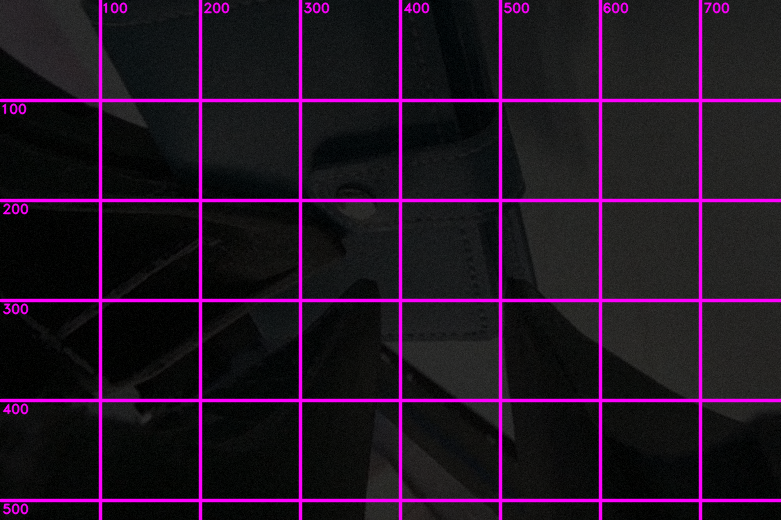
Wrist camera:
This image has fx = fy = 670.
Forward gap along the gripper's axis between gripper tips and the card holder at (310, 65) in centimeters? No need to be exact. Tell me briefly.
That'd be 3 cm.
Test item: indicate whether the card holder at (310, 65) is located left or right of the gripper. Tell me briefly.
Left, as far as I can tell.
